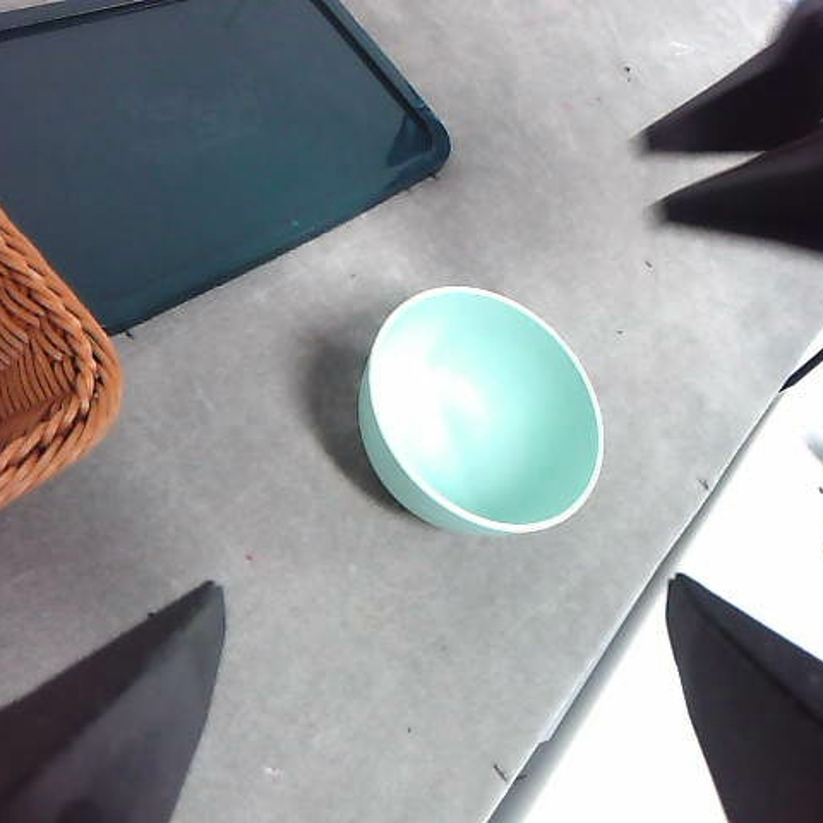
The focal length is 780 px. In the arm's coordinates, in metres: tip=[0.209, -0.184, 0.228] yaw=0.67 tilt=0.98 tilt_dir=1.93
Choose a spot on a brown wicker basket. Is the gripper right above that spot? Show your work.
Brown wicker basket: at (2, 369)
Where the gripper would land: (220, 770)
Error right in the image ≈ -0.102 m
Error up in the image ≈ 0.121 m
Image right, in the arm's axes = (cos(yaw), sin(yaw)) = (cos(0.67), sin(0.67)) = (0.784, 0.621)
Image up, in the arm's axes = (-sin(yaw), cos(yaw)) = (-0.621, 0.784)
Move = error right × image right + error up × image up = -0.102 × (0.784, 0.621) + 0.121 × (-0.621, 0.784) = (-0.155, 0.032) m
Goal = tip + move = (0.209, -0.184) + (-0.155, 0.032) = (0.054, -0.152) m
Distance to move = √((-0.155)² + 0.032²) = 0.158 m
Lined up (within 0.02 m)? 0.158 ≥ 0.02, so no
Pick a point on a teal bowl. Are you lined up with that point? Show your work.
Teal bowl: at (479, 407)
Where the gripper would land: (220, 770)
Error right in the image ≈ 0.109 m
Error up in the image ≈ 0.181 m
Image right, in the arm's axes = (cos(yaw), sin(yaw)) = (cos(0.67), sin(0.67)) = (0.784, 0.621)
Image up, in the arm's axes = (-sin(yaw), cos(yaw)) = (-0.621, 0.784)
Move = error right × image right + error up × image up = 0.109 × (0.784, 0.621) + 0.181 × (-0.621, 0.784) = (-0.027, 0.210) m
Goal = tip + move = (0.209, -0.184) + (-0.027, 0.210) = (0.182, 0.026) m
Distance to move = √((-0.027)² + 0.210²) = 0.212 m
Lined up (within 0.02 m)? 0.212 ≥ 0.02, so no
